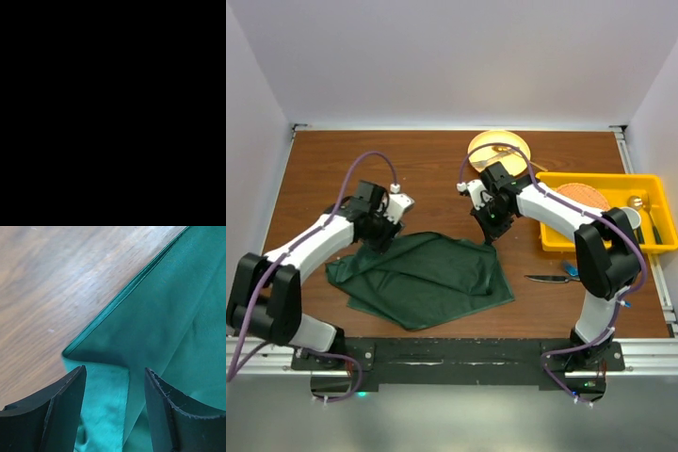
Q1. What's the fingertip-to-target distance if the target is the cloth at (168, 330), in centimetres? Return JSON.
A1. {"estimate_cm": 6.5}

